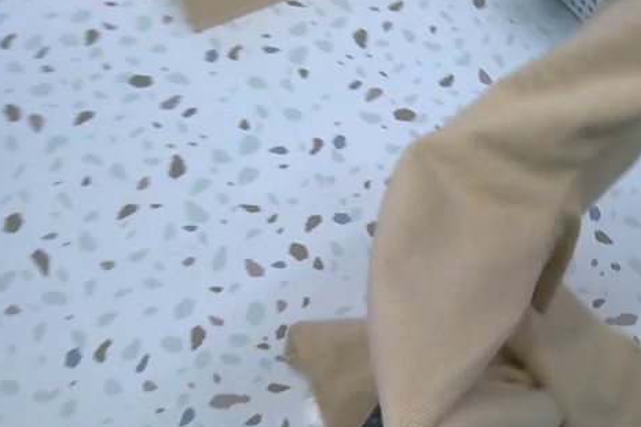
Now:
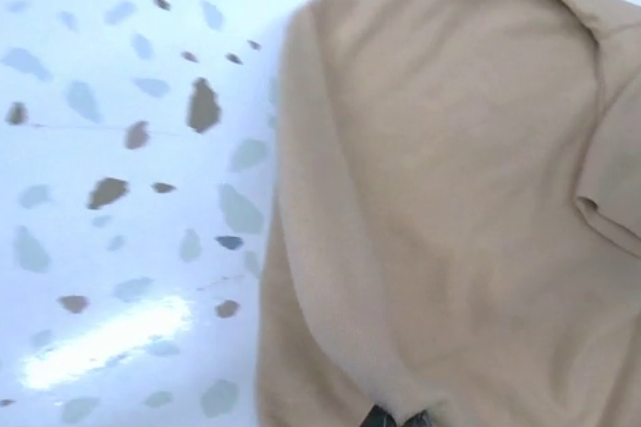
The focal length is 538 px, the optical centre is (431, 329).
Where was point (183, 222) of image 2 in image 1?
[166, 221]
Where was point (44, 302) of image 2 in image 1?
[92, 265]
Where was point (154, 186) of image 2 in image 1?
[151, 205]
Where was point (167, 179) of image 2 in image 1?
[157, 201]
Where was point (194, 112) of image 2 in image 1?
[172, 169]
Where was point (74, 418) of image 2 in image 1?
[104, 323]
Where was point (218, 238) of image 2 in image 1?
[184, 227]
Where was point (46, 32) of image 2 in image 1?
[102, 145]
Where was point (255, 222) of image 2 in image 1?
[204, 217]
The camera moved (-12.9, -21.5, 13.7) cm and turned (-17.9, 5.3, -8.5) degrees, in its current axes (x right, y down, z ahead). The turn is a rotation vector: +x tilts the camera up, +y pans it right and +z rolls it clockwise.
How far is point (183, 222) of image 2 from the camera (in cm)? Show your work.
Same point in image 1: (166, 221)
Lens distortion: small
With the camera's turn undone = (166, 221) rotated by (17.9, -5.3, 8.5) degrees = (94, -37)
Shift in y = -37 - 222 = -259 px
Pixels from centre = -37 - 329 = -366 px
Depth = (focal length * move down - pixels from centre * move ahead) / shift = (538 * (-21.5) - (-366) * 13.7) / (-259) = (-11567 - (-5014.2)) / (-259) = -6552.8 / (-259) = 25.3 cm
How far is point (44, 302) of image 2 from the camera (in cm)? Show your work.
Same point in image 1: (92, 265)
Lens distortion: small
With the camera's turn undone = (92, 265) rotated by (17.9, -5.3, 8.5) degrees = (3, 4)
Shift in y = 4 - 302 = -298 px
Pixels from centre = 4 - 329 = -325 px
Depth = (focal length * move down - pixels from centre * move ahead) / shift = (538 * (-21.5) - (-325) * 13.7) / (-298) = (-11567 - (-4452.5)) / (-298) = -7114.5 / (-298) = 23.9 cm
